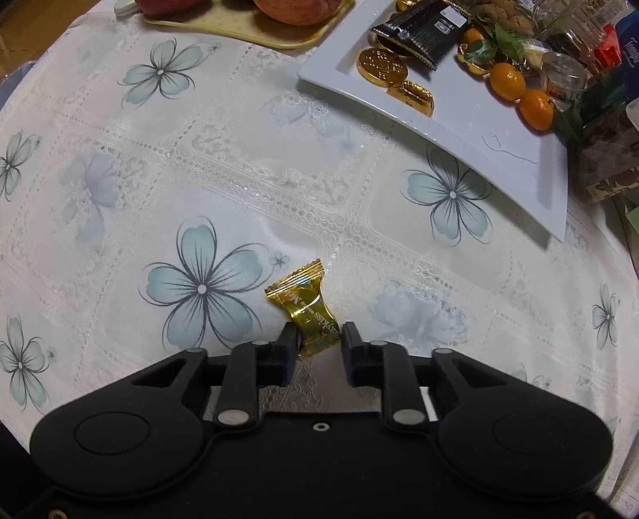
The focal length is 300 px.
The range from the camera to the surface at (485,48) is 0.198 m.
The surface at (186,291) sits 0.165 m from the camera.
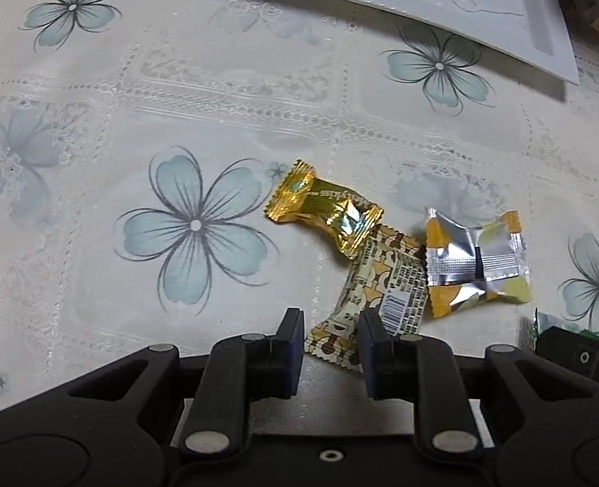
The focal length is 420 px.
The range from the camera to the surface at (591,68) is 0.276 m.
The surface at (191,342) sits 0.189 m from the camera.
